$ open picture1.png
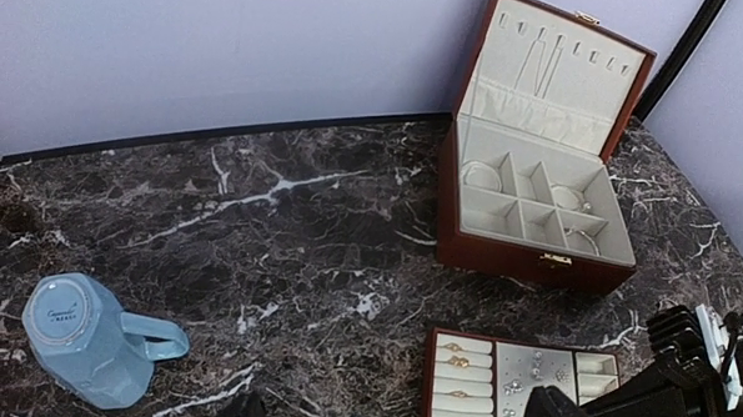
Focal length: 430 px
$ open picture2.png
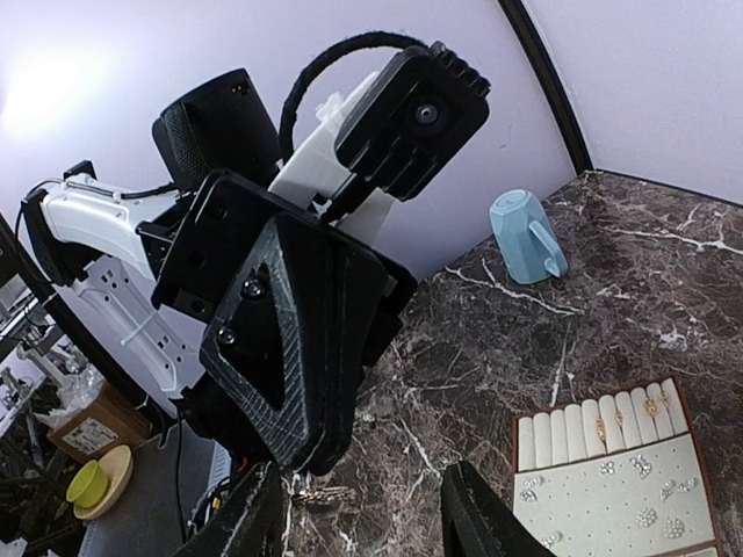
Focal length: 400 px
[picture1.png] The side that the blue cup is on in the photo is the left.
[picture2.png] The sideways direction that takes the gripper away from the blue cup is left.
